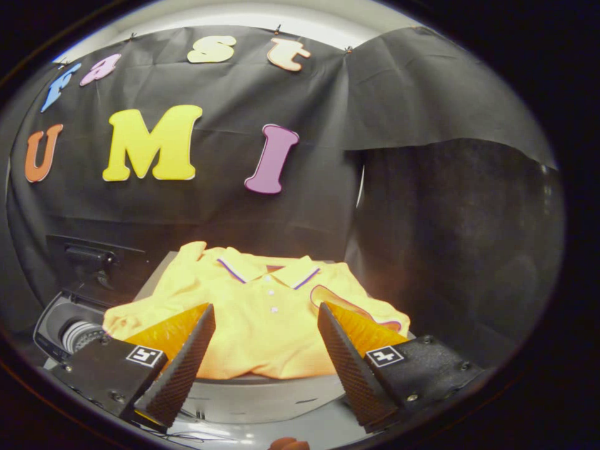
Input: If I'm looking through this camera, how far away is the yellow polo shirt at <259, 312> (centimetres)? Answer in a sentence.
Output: The depth is 21.6 centimetres.
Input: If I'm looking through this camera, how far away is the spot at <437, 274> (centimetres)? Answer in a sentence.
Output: The depth is 44.2 centimetres.
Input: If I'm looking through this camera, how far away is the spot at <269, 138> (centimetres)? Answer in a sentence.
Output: The depth is 64.1 centimetres.
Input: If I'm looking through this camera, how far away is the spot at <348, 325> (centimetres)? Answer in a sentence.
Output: The depth is 10.9 centimetres.
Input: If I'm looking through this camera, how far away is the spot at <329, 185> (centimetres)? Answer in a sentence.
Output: The depth is 75.1 centimetres.
